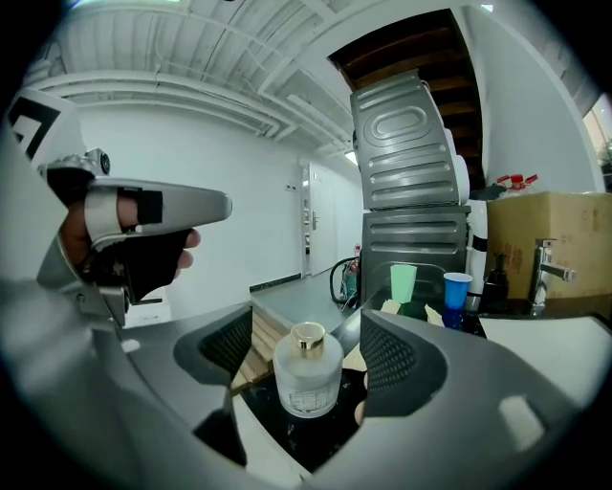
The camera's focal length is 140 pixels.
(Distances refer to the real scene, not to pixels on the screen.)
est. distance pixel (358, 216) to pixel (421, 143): 3.03 m
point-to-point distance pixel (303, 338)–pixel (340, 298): 1.53 m
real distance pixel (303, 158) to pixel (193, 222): 2.65 m
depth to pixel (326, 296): 1.61 m
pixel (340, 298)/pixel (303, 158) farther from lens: pixel (303, 158)
